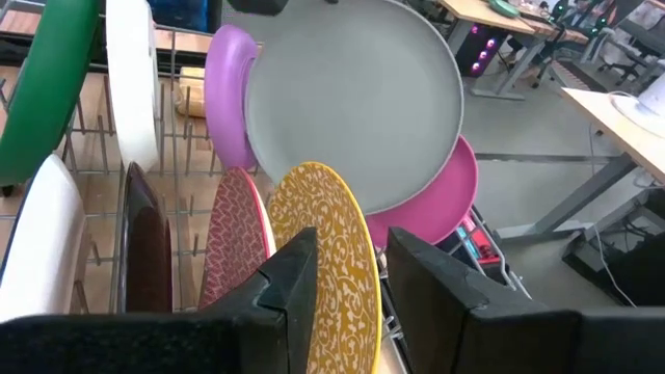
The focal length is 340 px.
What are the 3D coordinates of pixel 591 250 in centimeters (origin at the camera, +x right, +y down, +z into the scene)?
(140.3, 36.4, 180.4)

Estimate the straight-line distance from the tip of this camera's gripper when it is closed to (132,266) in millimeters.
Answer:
123

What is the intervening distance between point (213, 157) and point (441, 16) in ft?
13.39

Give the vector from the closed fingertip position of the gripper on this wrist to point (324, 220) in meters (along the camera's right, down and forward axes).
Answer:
(-0.016, 0.012, 0.169)

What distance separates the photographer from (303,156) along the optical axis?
45.2cm

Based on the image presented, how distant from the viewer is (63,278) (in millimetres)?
172

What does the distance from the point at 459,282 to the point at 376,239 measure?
42.6 centimetres

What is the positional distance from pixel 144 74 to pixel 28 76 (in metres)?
0.08

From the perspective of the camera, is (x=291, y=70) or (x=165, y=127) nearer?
(x=291, y=70)

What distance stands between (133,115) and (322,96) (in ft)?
0.72

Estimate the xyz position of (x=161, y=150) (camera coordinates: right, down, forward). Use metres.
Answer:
(-0.257, -0.050, 0.512)

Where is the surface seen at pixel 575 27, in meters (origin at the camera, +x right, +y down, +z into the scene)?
(2.028, -1.292, 2.784)

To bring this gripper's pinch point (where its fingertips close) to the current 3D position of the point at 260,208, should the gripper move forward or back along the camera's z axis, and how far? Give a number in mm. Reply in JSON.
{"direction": "forward", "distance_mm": 96}

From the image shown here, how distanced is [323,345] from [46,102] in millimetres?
300

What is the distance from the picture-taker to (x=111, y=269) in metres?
0.39

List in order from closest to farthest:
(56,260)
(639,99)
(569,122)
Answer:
(56,260), (639,99), (569,122)

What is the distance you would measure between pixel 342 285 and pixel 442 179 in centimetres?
27.8

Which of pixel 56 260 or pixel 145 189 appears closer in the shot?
pixel 56 260

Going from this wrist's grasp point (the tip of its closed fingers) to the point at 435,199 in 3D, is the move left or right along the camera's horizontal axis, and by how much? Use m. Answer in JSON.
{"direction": "right", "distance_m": 0.133}

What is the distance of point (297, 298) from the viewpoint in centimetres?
7.0

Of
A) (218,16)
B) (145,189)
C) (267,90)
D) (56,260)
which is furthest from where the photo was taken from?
(218,16)

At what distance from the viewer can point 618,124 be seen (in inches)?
53.43

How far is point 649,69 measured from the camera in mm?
4161

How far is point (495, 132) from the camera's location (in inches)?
105.60

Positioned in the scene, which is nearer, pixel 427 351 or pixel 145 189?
pixel 427 351

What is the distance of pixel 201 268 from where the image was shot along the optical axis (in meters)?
0.41

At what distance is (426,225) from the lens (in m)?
0.45
